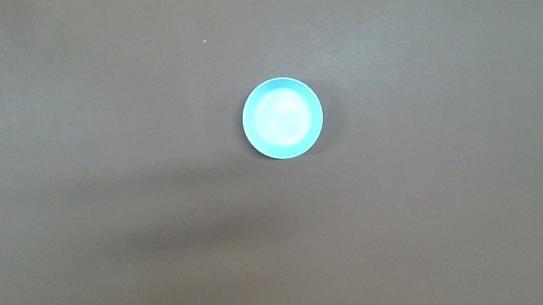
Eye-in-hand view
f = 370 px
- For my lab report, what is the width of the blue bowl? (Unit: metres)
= 0.125
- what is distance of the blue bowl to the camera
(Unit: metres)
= 0.583
